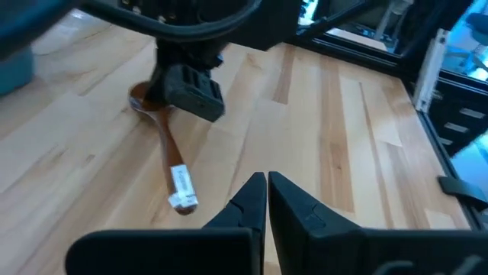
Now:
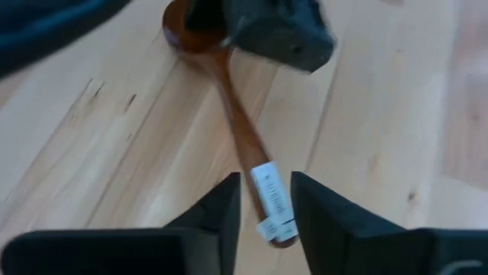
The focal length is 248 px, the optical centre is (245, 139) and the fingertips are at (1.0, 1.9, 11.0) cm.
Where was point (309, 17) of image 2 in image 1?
[209, 92]
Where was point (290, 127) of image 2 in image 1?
[213, 175]
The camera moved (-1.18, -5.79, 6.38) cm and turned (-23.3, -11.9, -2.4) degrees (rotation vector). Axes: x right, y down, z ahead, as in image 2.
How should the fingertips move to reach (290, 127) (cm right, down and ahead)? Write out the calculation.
Match in image 1: (213, 175)
Lens distortion: small
With the camera's turn undone = (213, 175) rotated by (23.3, 11.9, 2.4) degrees = (266, 72)
Disparity in y = 72 - 127 = -55 px
Pixels from centre = 72 - 139 = -67 px
Depth = (focal length * move down - pixels from centre * move ahead) / disparity = (248 * (-5.79) - (-67) * 6.38) / (-55) = (-1435.92 - (-427.46)) / (-55) = -1008.46 / (-55) = 18.3 cm
Right of the camera = (x - centre x) * depth / focal length = (290 - 245) * 18.3 / 248 = 3.3 cm
Down from the camera = (y - centre y) * depth / focal length = (127 - 139) * 18.3 / 248 = -0.9 cm
Offset = (right, down, depth) - fingertips = (3.3, -0.9, 18.3) - (1.0, 1.9, 11.0) = (2.3, -2.8, 7.3) cm
Between the fingers? no
